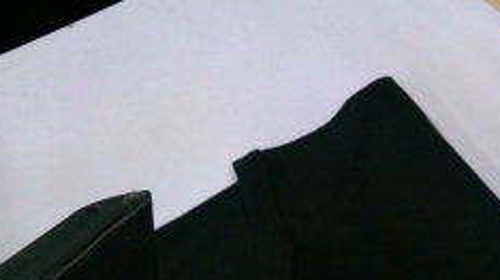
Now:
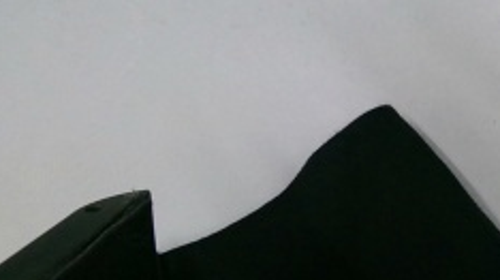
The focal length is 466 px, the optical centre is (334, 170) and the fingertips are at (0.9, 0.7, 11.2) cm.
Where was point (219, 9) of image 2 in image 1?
[289, 25]
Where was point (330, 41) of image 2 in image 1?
[356, 45]
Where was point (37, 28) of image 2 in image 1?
[174, 32]
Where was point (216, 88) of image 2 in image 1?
[287, 71]
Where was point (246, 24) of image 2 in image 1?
[306, 34]
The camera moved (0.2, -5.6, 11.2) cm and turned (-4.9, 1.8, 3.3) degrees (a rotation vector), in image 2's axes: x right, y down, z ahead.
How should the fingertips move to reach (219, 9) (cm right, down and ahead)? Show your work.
Same point in image 1: (289, 25)
Lens distortion: small
Without the rotation = (289, 25) rotated by (4.9, -1.8, -3.3) degrees = (263, -17)
Parallax in x = 263 - 219 = 44 px
Pixels from centre = 263 - 334 = -71 px
Depth = (focal length * move right - pixels from centre * move ahead) / parallax = (466 * 0.2 - (-71) * 11.2) / 44 = (93.2 - (-795.2)) / 44 = 888.4 / 44 = 20.2 cm
Right of the camera = (x - centre x) * depth / focal length = (219 - 334) * 20.2 / 466 = -5.0 cm
Down from the camera = (y - centre y) * depth / focal length = (9 - 170) * 20.2 / 466 = -7.0 cm
From the fingertips = (right, down, depth) - fingertips = (-5.0, -7.0, 20.2) - (0.9, 0.7, 11.2) = (-5.9, -7.7, 9.0) cm
If I closed now, would that point be between the fingertips? no
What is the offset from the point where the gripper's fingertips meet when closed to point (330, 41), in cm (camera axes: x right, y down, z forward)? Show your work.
Same point in image 1: (356, 45)
Lens distortion: small
Without the rotation = (356, 45) rotated by (4.9, -1.8, -3.3) degrees = (333, 1)
Parallax in y = 1 - 41 = -40 px
Pixels from centre = 1 - 170 = -169 px
Depth = (focal length * move down - pixels from centre * move ahead) / parallax = (466 * (-5.6) - (-169) * 11.2) / (-40) = (-2609.6 - (-1892.8)) / (-40) = -716.8 / (-40) = 17.9 cm
Right of the camera = (x - centre x) * depth / focal length = (330 - 334) * 17.9 / 466 = -0.2 cm
Down from the camera = (y - centre y) * depth / focal length = (41 - 170) * 17.9 / 466 = -5.0 cm
From the fingertips = (right, down, depth) - fingertips = (-0.2, -5.0, 17.9) - (0.9, 0.7, 11.2) = (-1.1, -5.7, 6.7) cm
If I closed now, would that point be between the fingertips? no
